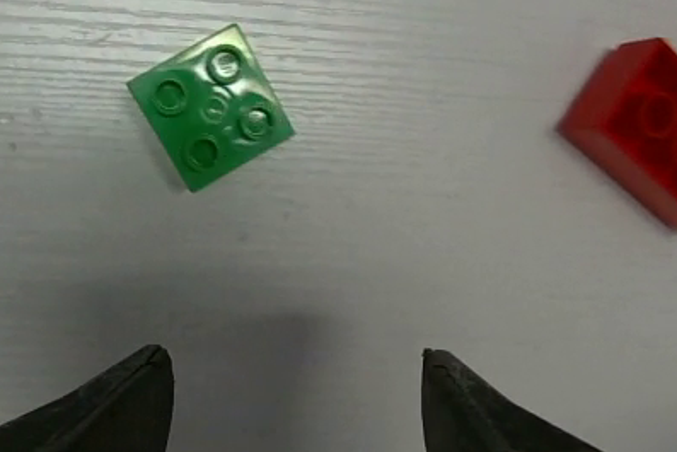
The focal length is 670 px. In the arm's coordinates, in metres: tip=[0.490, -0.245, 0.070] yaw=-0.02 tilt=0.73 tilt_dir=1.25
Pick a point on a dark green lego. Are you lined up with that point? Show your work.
Dark green lego: pixel (215, 113)
Going straight down, the gripper lands at: (254, 310)
Gap right in the image ≈ -0.012 m
Gap up in the image ≈ 0.057 m
Image right, in the arm's axes = (cos(yaw), sin(yaw)) = (cos(-0.02), sin(-0.02)) = (1.000, -0.020)
Image up, in the arm's axes = (-sin(yaw), cos(yaw)) = (0.020, 1.000)
Move = gap right × image right + gap up × image up = -0.012 × (1.000, -0.020) + 0.057 × (0.020, 1.000) = (-0.011, 0.057) m
Target = tip + move = (0.490, -0.245) + (-0.011, 0.057) = (0.479, -0.188) m
Length of the move = √((-0.011)² + 0.057²) = 0.058 m
Lined up (within 0.02 m)? 0.058 ≥ 0.02, so no
